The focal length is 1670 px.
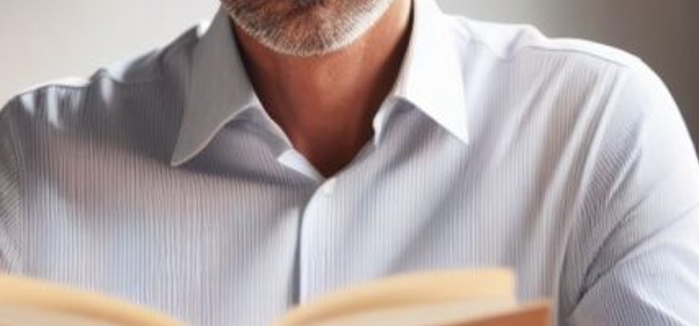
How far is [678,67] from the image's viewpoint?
5819 mm

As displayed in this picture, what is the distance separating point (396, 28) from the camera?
1532 millimetres

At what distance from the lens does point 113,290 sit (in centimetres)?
149

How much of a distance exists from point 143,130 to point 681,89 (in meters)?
4.49

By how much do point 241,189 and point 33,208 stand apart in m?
0.19

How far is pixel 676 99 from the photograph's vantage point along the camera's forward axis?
5853 mm

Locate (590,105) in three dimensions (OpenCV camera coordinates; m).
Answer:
(0.21, -0.05, 1.47)

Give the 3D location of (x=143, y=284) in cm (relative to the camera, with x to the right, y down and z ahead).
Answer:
(-18, 11, 147)

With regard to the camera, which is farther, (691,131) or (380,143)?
(691,131)

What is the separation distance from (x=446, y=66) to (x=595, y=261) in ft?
0.73

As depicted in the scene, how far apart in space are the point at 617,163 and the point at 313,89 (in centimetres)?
28

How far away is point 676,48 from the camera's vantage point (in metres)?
5.82

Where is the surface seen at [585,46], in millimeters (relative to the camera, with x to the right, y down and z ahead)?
(215, -106, 1521)

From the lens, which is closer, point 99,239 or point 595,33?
point 99,239

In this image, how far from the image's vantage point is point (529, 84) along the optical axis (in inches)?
59.3

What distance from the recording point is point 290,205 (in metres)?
1.46

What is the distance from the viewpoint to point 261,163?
148cm

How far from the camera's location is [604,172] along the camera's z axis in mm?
1422

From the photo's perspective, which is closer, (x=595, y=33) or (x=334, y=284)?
(x=334, y=284)

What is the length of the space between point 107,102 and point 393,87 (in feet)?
0.89

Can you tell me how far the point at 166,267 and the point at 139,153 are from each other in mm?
114
